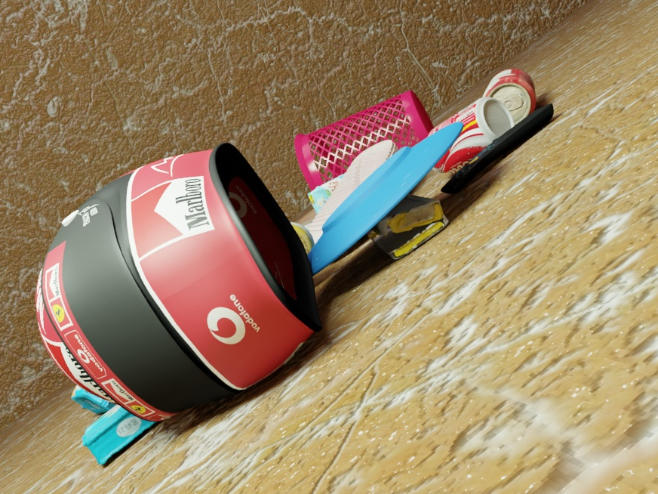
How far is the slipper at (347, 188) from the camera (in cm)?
94.0
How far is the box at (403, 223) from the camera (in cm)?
71.6
